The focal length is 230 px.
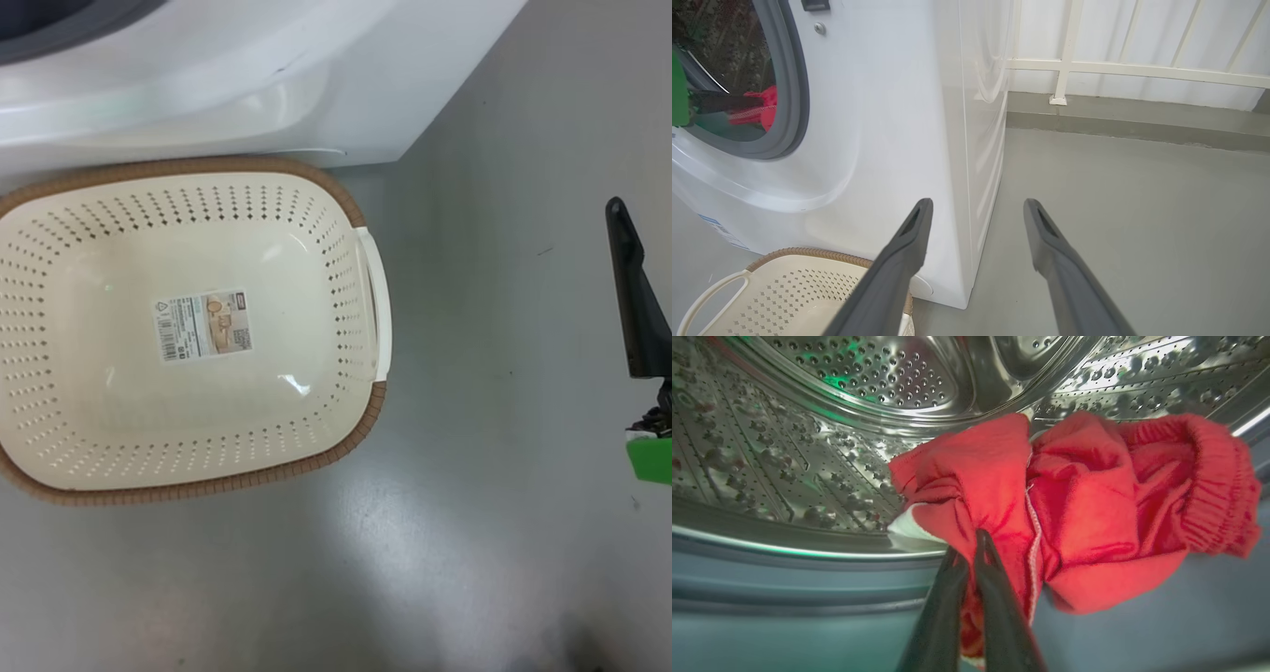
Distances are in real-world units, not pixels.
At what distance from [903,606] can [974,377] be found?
1.028 feet

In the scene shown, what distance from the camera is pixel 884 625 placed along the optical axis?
12.8 centimetres

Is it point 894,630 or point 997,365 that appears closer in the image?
point 894,630

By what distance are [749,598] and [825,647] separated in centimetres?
4.9

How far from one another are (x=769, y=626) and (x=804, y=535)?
60mm

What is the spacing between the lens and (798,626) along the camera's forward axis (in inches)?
4.50

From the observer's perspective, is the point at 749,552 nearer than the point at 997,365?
Yes

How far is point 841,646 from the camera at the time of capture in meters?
0.114

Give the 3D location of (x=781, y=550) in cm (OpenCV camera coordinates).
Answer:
(-11.8, 2.1, 13.5)

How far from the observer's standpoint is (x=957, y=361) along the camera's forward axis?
30.0cm

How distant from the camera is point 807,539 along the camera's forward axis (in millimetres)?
147

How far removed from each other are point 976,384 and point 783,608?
1.100 feet

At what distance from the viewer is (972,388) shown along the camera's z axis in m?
0.328

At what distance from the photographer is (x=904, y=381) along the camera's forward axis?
1.022ft

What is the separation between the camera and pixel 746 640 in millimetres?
101

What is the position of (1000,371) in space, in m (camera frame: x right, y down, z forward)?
(0.038, -0.201, 0.307)

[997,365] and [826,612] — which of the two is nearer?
[826,612]

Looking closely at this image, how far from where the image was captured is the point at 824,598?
0.422 ft

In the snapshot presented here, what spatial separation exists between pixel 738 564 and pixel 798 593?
37 millimetres

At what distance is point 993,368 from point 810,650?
0.351 meters

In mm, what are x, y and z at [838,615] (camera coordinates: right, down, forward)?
(-76, 56, 125)
